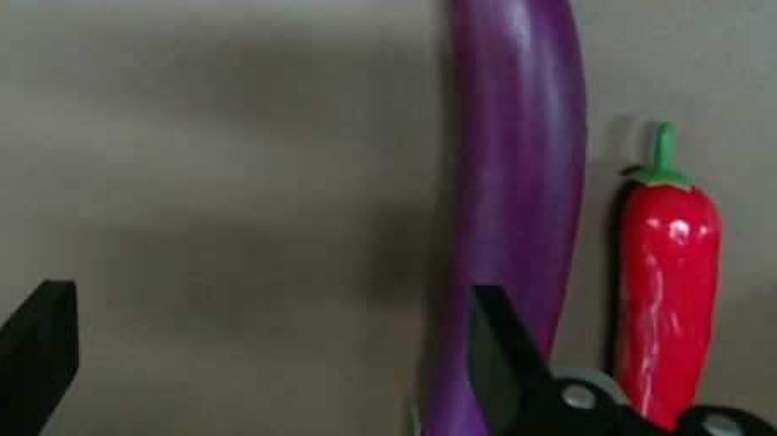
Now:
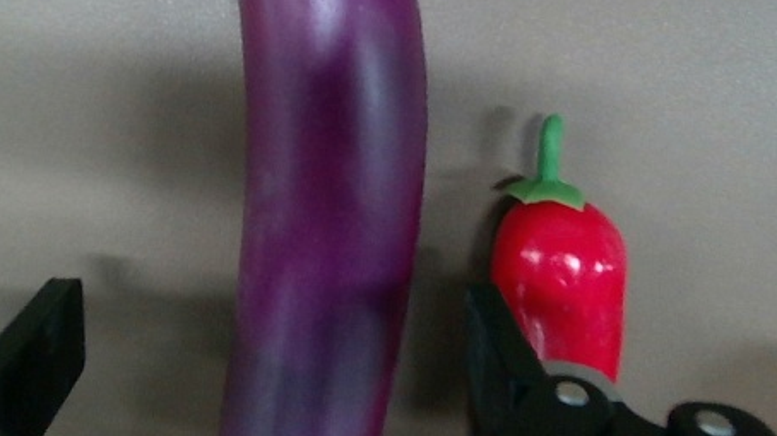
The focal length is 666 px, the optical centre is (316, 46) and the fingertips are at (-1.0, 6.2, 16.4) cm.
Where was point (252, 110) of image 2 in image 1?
[466, 124]
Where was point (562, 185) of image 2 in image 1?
[673, 173]
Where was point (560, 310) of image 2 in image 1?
[675, 260]
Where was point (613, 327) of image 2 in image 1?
[712, 270]
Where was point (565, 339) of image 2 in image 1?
[679, 281]
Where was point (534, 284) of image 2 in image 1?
[655, 242]
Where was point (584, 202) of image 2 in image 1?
[691, 185]
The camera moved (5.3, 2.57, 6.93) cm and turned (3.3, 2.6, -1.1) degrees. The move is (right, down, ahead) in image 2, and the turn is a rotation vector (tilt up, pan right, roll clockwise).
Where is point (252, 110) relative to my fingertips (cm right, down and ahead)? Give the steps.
Match in image 1: (466, 124)
Lens distortion: small
With the camera's turn undone = (466, 124) rotated by (-3.3, -2.6, 1.1) degrees = (434, 165)
Shift in x = 434 - 252 = 182 px
Pixels from centre = 434 - 316 = 118 px
Depth = (focal length * move right - pixels from centre * move ahead) / shift = (666 * 5.3 - 118 * 6.93) / 182 = (3529.8 - 817.74) / 182 = 2712.06 / 182 = 14.9 cm
Right of the camera = (x - centre x) * depth / focal length = (252 - 316) * 14.9 / 666 = -1.4 cm
Down from the camera = (y - centre y) * depth / focal length = (110 - 46) * 14.9 / 666 = 1.4 cm
From the fingertips = (right, down, depth) - fingertips = (-1.4, 1.4, 14.9) - (-1.0, 6.2, 16.4) = (-0.4, -4.8, -1.5) cm
Is that point where the fingertips would close? no
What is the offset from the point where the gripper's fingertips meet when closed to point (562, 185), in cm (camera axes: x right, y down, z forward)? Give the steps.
Match in image 1: (673, 173)
Lens distortion: small
With the camera's turn undone = (673, 173) rotated by (-3.3, -2.6, 1.1) degrees = (636, 216)
Shift in x = 636 - 562 = 74 px
Pixels from centre = 636 - 316 = 320 px
Depth = (focal length * move right - pixels from centre * move ahead) / shift = (666 * 5.3 - 320 * 6.93) / 74 = (3529.8 - 2217.6) / 74 = 1312.2 / 74 = 17.7 cm
Right of the camera = (x - centre x) * depth / focal length = (562 - 316) * 17.7 / 666 = 6.5 cm
Down from the camera = (y - centre y) * depth / focal length = (185 - 46) * 17.7 / 666 = 3.7 cm
From the fingertips = (right, down, depth) - fingertips = (6.5, 3.7, 17.7) - (-1.0, 6.2, 16.4) = (7.5, -2.5, 1.3) cm
Is that point where the fingertips would close? no
